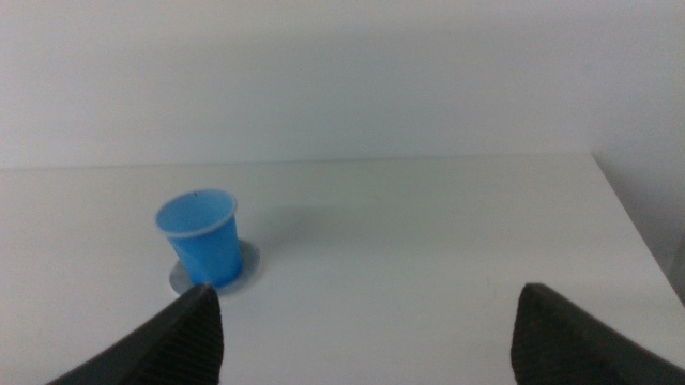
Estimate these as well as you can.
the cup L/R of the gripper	left
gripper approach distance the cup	26.1 cm
